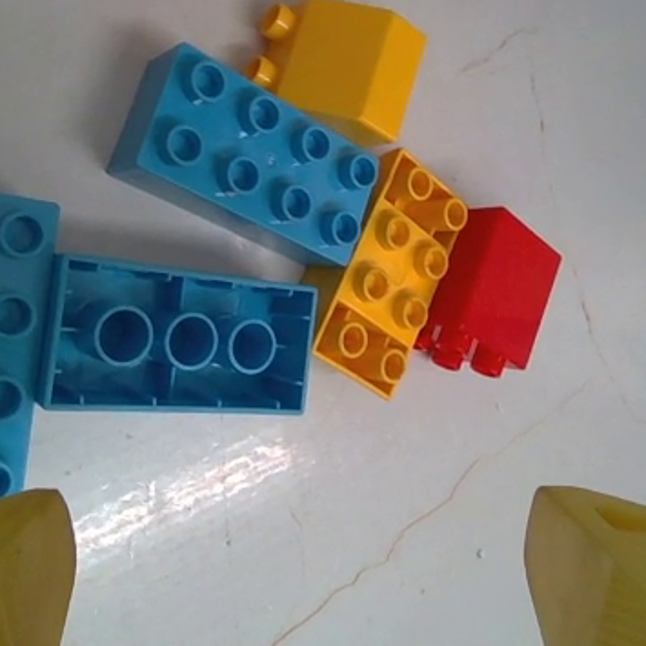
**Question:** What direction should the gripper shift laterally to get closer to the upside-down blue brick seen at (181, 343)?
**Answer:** left

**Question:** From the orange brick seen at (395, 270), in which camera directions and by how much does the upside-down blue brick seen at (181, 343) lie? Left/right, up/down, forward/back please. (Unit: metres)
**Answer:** 0.054 m to the left / 0.016 m down / 0.033 m back

